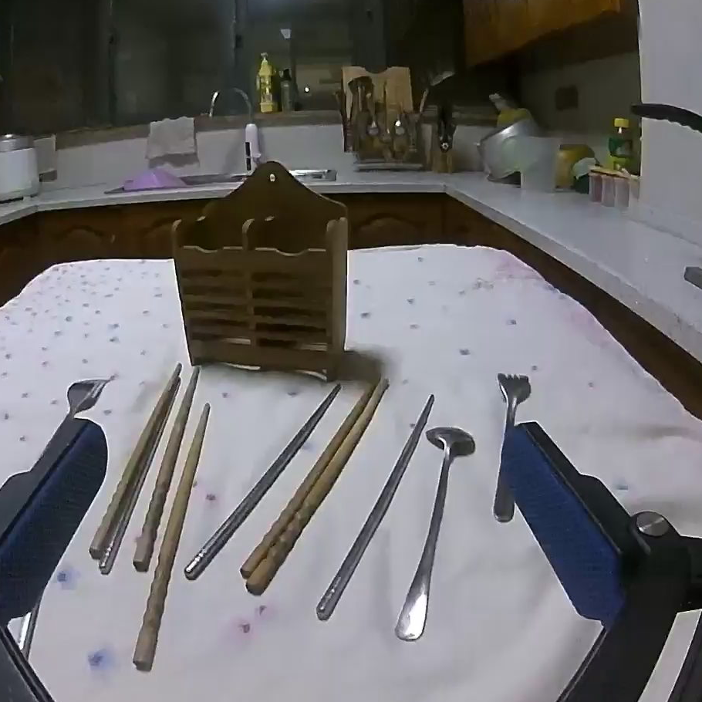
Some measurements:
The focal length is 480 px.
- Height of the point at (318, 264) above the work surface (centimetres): 10.1
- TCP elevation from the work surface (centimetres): 13.3
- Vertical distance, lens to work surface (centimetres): 20.9
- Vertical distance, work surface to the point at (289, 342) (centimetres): 2.9
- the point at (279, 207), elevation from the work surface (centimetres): 13.7
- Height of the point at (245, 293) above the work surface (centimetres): 7.2
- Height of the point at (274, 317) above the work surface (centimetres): 5.2
